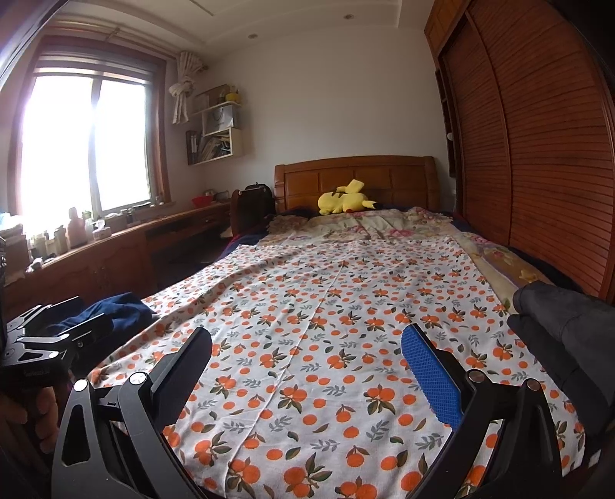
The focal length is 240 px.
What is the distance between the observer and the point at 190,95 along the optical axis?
1715 millimetres

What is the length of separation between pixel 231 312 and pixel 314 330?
26.8 centimetres

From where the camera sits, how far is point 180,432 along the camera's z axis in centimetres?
25.1

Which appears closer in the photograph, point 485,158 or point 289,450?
point 289,450

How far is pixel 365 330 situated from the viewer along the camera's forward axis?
0.507 metres

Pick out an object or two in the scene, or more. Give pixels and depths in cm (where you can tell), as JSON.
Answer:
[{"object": "dark garment", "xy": [569, 338]}, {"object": "crumpled navy garment", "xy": [112, 311], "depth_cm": 50.6}]

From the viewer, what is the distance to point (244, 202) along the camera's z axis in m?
1.545

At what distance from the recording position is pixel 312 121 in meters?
1.971

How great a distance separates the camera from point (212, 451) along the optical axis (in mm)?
226

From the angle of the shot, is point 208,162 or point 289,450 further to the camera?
point 208,162

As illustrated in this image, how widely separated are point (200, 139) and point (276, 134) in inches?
31.87

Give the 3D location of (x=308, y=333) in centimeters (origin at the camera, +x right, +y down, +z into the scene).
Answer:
(0.1, 16.1, 50.9)

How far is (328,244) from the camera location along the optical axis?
1262 mm

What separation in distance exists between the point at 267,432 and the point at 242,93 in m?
2.742

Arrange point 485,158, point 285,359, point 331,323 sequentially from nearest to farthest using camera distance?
point 285,359, point 331,323, point 485,158

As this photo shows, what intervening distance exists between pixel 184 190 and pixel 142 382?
2481mm

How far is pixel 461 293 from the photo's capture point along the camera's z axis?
0.578 m

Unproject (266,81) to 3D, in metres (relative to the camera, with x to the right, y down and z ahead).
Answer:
(-0.426, -1.858, 1.904)
